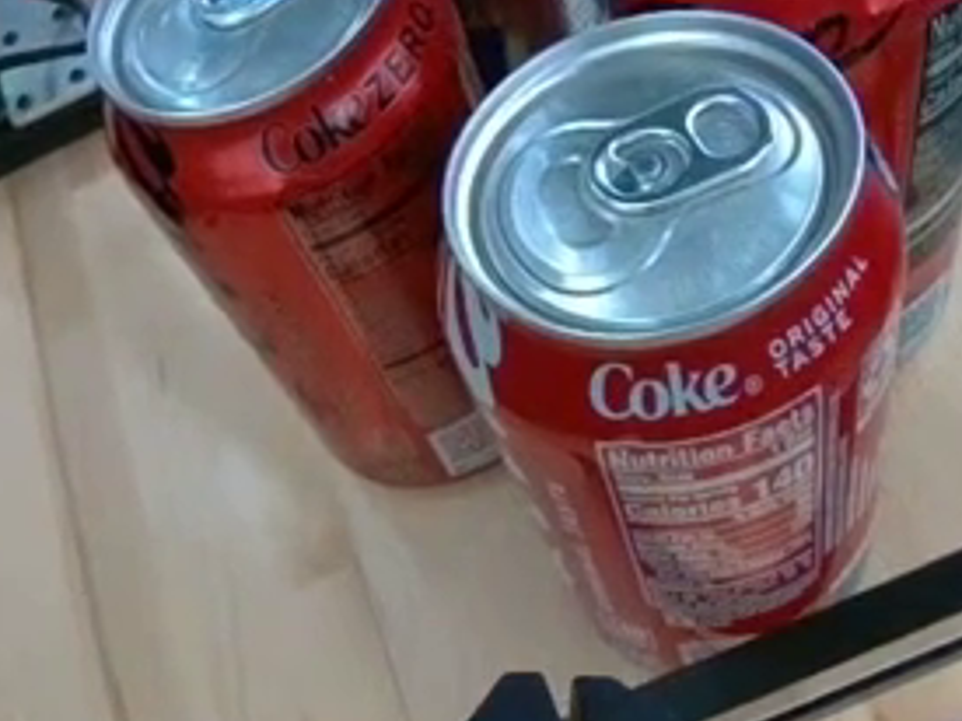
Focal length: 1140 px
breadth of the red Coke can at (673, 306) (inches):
2.3
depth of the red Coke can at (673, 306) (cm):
13.9
